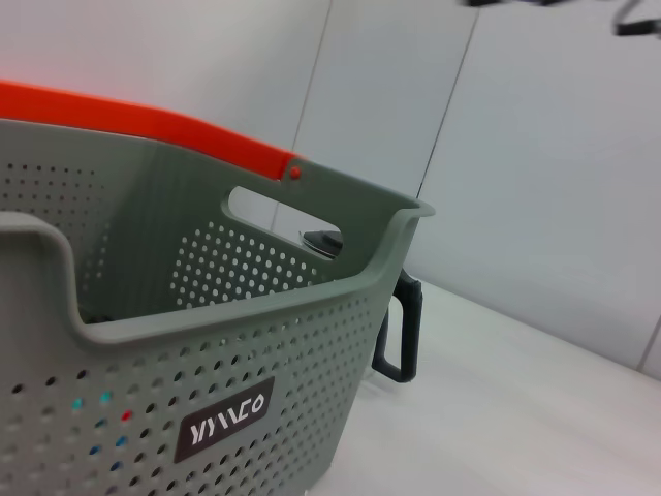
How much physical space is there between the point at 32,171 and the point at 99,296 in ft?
0.38

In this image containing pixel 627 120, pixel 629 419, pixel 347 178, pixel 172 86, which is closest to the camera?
pixel 347 178

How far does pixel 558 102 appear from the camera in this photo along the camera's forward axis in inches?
34.74

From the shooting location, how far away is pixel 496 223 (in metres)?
0.94

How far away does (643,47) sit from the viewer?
2.702 feet

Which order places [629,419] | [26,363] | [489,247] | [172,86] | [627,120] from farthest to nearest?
1. [489,247]
2. [627,120]
3. [629,419]
4. [172,86]
5. [26,363]

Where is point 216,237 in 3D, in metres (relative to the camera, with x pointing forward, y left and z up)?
(0.492, 0.084, 0.012)

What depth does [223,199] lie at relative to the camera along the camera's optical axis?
489 mm

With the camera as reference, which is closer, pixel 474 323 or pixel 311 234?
pixel 311 234

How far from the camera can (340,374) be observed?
1.175 ft

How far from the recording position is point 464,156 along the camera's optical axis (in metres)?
0.96

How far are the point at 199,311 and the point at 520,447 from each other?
411 mm

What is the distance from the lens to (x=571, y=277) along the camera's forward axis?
0.89m

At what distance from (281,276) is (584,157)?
1.906 feet

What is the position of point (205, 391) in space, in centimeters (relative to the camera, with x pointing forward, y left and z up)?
(24.7, 4.7, -5.4)

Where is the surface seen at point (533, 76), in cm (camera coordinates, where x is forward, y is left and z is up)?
(89.7, -29.6, 24.8)

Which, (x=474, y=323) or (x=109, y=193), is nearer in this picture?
(x=109, y=193)

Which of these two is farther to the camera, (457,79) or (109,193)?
(457,79)

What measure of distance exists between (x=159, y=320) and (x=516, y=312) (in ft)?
2.64

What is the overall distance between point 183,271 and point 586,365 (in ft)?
1.84

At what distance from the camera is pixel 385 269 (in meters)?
0.33

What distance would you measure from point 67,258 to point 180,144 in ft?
1.12

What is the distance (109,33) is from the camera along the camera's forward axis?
44.9 cm
